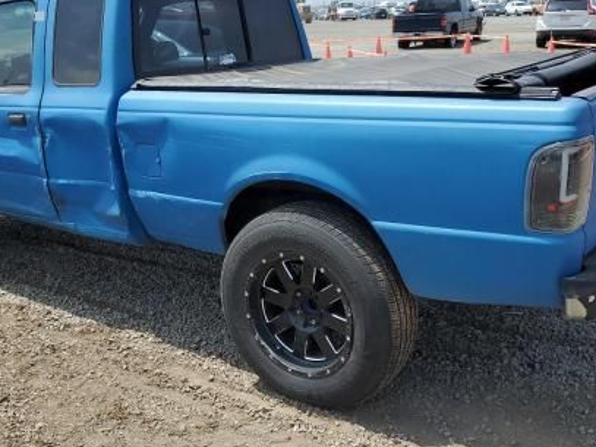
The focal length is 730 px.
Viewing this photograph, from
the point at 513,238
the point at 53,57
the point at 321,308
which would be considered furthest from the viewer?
the point at 53,57

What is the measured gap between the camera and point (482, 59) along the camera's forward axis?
4.01m

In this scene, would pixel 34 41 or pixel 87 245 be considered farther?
pixel 87 245

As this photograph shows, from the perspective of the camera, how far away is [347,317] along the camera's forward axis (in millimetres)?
3211

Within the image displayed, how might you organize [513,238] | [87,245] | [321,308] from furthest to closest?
[87,245] → [321,308] → [513,238]

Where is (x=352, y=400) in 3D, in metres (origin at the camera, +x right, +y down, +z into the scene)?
(0.24, 0.78, 3.27)

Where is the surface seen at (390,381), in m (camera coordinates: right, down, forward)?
(0.40, 0.69, 3.27)

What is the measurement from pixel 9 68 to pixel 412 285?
2.88 metres

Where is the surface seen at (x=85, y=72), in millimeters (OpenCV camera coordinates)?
(-1145, -813, 3881)

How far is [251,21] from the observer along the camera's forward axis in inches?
186

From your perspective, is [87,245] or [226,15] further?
[87,245]

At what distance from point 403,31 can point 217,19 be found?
21.1 metres

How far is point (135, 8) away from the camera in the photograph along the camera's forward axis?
3886 mm

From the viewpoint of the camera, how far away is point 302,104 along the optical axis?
3108 millimetres

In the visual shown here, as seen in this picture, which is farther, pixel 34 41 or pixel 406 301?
pixel 34 41

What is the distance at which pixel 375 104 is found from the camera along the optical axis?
115 inches

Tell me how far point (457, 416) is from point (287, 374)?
78cm

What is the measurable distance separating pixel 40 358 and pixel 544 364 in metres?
2.62

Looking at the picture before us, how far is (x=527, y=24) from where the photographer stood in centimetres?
4259

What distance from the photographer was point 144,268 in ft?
16.8

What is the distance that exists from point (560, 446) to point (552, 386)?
46 centimetres

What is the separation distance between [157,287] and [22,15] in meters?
1.89

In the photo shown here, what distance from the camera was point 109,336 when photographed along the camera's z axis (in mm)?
4171
